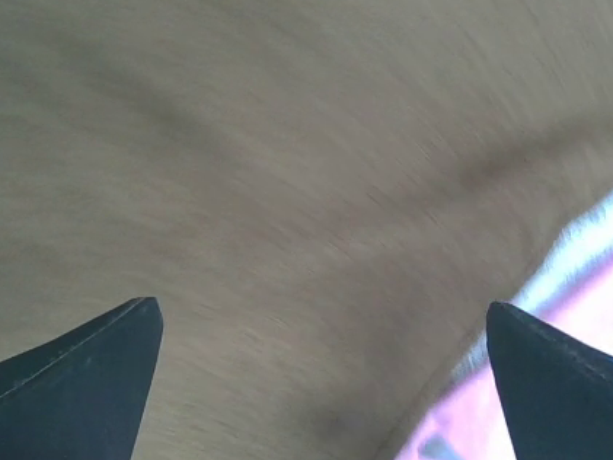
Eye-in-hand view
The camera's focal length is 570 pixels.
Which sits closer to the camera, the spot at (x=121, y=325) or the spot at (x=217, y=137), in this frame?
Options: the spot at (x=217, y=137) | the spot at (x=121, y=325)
the spot at (x=121, y=325)
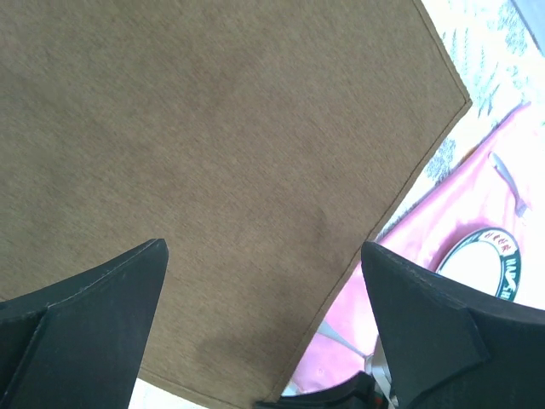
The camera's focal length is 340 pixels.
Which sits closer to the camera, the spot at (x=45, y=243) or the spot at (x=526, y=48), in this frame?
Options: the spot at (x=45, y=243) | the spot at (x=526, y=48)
the spot at (x=45, y=243)
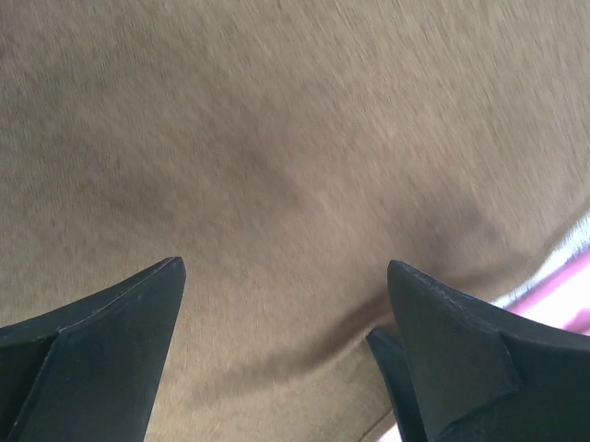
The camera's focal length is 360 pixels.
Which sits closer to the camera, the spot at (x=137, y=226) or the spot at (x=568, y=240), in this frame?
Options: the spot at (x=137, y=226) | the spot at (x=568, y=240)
the spot at (x=137, y=226)
